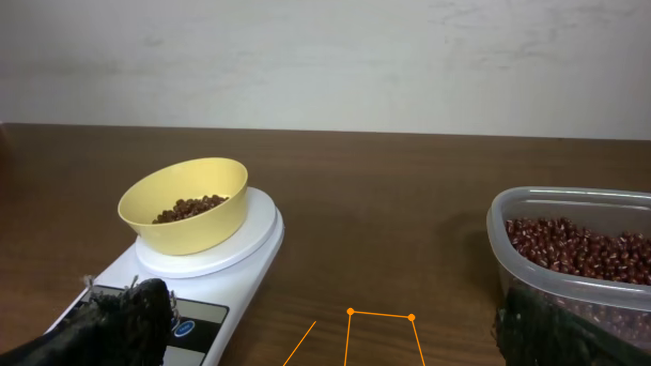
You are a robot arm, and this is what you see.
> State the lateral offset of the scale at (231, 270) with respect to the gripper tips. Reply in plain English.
The arm's lateral step to align the jaws with the scale at (231, 270) is 3.9 inches left.
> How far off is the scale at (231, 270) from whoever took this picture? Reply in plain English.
Relative to the camera, the scale at (231, 270) sits at a depth of 12.5 inches.
